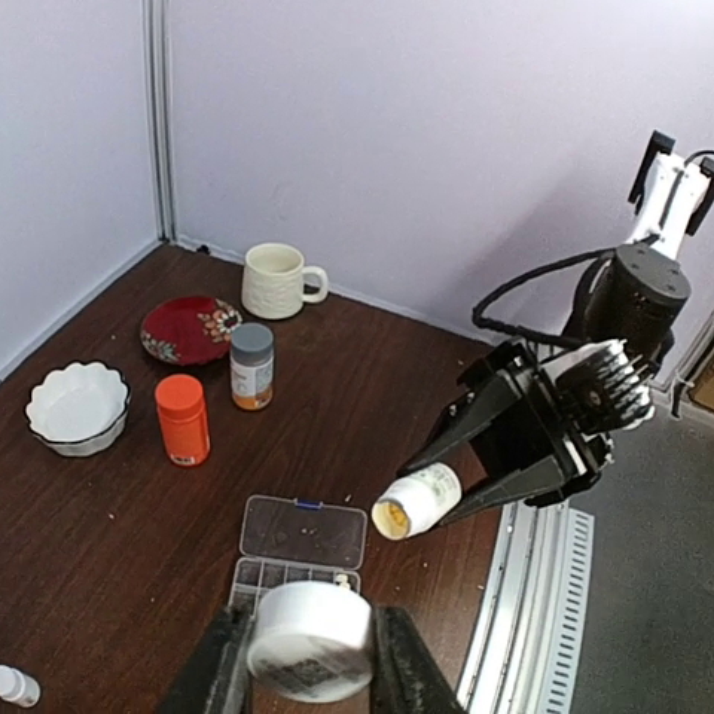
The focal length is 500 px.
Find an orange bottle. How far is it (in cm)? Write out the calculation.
Location: (183, 421)
Endpoints: (159, 425), (207, 415)
Size in pixels = √((207 - 159)² + (425 - 415)²) = 49 px
Real size ≈ 5.5 cm
Distance from the camera = focal length · real size / size in pixels = 500 · 5.5 / 49 = 56.1 cm
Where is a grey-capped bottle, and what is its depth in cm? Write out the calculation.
Location: (250, 368)
Endpoints: (231, 367), (272, 367)
Size in pixels = 272 - 231 = 41 px
Real size ≈ 5.0 cm
Distance from the camera = focal length · real size / size in pixels = 500 · 5.0 / 41 = 61.0 cm
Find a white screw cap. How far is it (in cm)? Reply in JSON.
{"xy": [307, 641], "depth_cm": 7.9}
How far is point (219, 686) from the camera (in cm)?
6.9
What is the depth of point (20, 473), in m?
0.547
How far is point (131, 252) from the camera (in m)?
0.903
